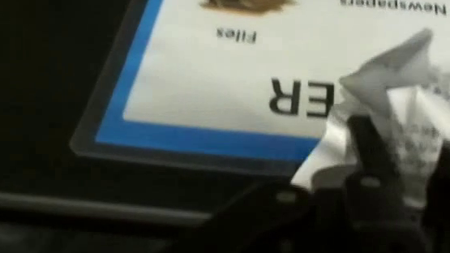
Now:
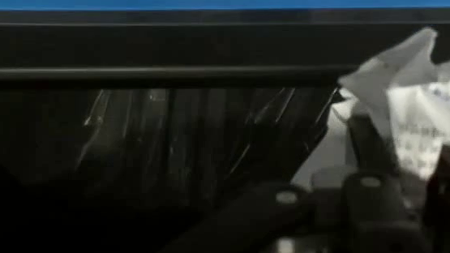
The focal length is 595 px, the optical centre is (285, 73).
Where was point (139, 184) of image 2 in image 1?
out of view
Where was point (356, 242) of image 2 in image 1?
on the gripper
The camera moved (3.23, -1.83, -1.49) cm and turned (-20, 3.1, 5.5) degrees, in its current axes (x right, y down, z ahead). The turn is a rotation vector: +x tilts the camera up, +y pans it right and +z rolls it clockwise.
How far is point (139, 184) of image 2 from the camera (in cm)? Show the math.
In image 1: out of view, so can't triangulate
Depth ≈ 56.4 cm
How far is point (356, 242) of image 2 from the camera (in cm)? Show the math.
In image 1: it moves with the camera, so can't triangulate
Depth ≈ 9.8 cm
